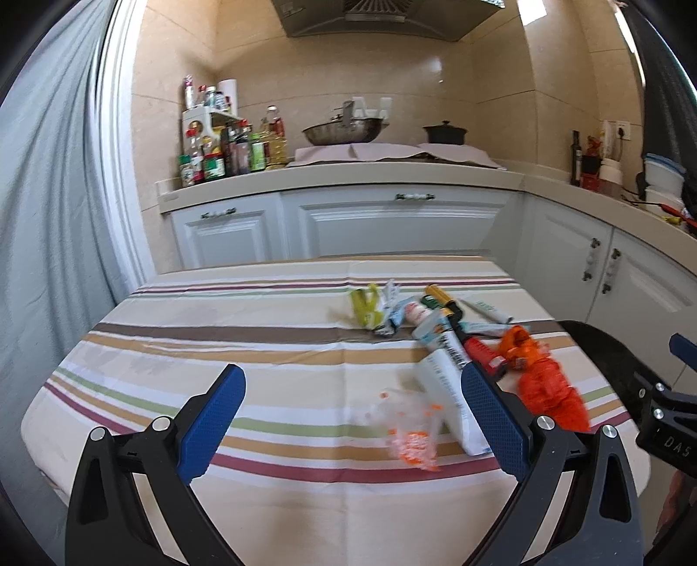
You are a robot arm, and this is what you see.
The extra depth of point [475, 181] over point [351, 366] is 45.2 cm.
The extra depth of point [150, 289] over point [240, 333] is 13.7 cm.
The extra depth of point [428, 228] over point [193, 277] is 31.0 cm.
